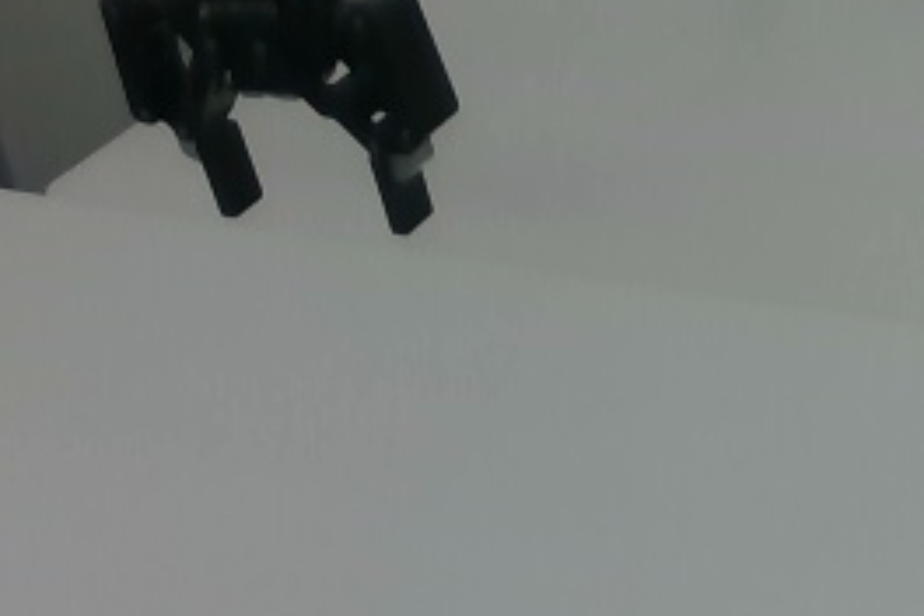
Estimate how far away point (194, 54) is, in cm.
84.4
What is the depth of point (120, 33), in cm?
86.8
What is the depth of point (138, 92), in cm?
88.4
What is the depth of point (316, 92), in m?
0.827
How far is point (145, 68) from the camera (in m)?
0.874
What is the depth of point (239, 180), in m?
0.906
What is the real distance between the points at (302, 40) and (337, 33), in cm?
1.7
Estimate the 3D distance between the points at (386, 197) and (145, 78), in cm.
11.8
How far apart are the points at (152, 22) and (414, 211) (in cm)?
13.4
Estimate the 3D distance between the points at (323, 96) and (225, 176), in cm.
9.3
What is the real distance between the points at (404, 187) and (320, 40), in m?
0.068
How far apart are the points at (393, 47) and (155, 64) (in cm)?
13.0
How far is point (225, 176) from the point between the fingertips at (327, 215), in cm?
4.8
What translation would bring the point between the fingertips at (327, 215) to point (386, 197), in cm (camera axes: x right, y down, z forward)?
3.1, -0.4, -4.0
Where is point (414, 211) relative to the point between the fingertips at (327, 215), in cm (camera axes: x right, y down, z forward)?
4.1, 0.2, -3.7
